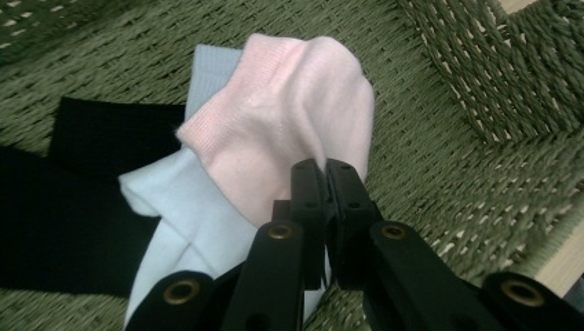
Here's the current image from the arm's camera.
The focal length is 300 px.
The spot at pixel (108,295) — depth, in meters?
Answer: about 0.186 meters
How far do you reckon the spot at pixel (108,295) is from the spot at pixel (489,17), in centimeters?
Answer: about 30.6 centimeters
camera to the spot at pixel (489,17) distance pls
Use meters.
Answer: about 0.197 meters
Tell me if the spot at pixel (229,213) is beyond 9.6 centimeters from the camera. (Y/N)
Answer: Y
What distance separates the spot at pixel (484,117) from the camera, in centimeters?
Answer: about 24.4 centimeters
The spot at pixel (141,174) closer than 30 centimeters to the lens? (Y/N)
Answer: Y
